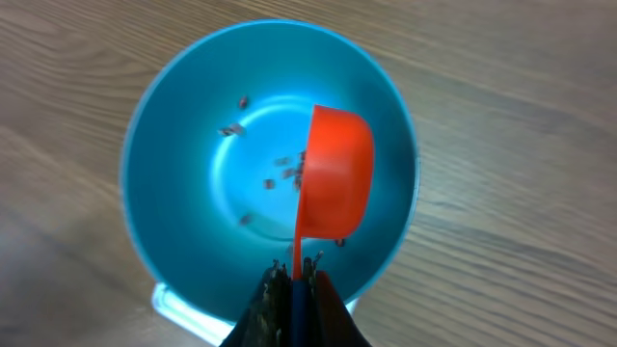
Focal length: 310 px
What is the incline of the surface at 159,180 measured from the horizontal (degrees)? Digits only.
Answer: 76
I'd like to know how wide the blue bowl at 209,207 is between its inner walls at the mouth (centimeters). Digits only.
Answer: 15.5
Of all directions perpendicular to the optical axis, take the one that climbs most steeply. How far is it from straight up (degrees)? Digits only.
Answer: 78
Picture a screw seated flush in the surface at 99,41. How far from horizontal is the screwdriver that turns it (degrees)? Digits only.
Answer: 90
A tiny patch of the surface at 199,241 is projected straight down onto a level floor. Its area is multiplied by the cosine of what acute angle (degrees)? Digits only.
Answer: 66
